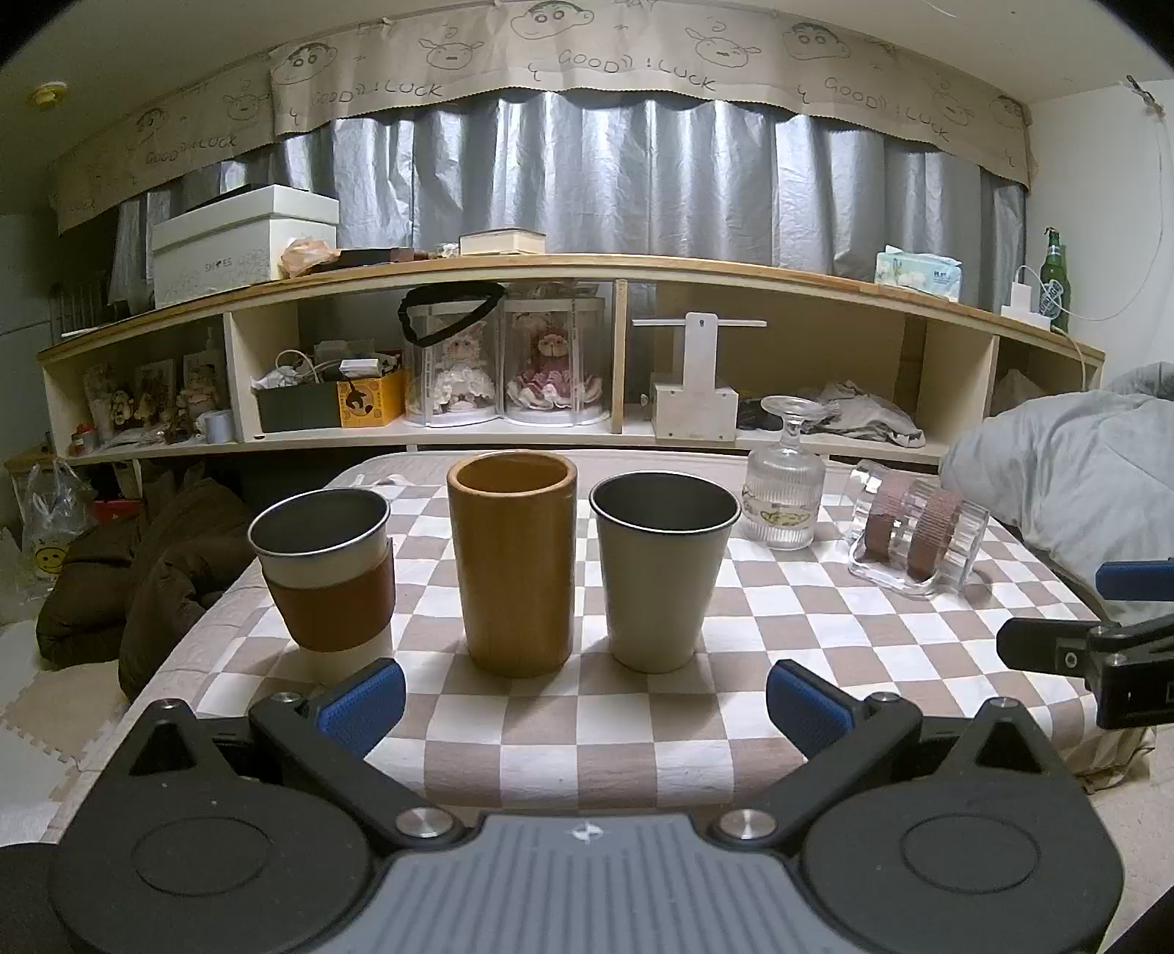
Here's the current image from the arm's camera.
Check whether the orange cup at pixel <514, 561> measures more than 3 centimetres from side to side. Yes
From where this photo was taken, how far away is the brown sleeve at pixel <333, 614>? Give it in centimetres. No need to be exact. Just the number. 27
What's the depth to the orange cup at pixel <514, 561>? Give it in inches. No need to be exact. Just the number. 11
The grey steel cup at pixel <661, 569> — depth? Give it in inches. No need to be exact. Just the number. 11
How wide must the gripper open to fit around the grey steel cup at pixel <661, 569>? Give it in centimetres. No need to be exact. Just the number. 7
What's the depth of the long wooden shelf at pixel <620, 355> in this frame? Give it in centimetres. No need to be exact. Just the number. 80
